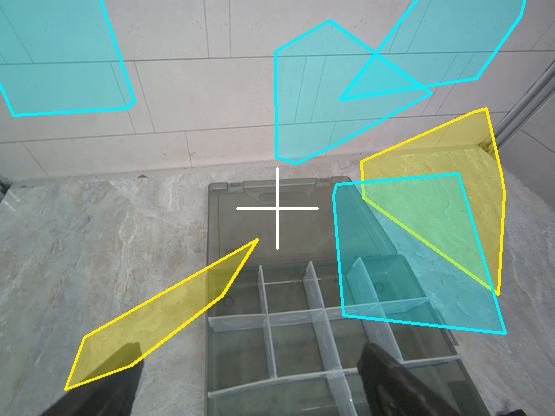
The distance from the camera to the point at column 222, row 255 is 37.2 centimeters.
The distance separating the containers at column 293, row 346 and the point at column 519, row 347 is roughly 31.1 centimeters.
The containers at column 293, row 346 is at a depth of 31.3 centimeters.
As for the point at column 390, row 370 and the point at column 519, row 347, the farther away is the point at column 519, row 347.
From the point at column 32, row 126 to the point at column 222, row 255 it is 41.4 centimeters.
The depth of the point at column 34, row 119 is 37.6 centimeters.
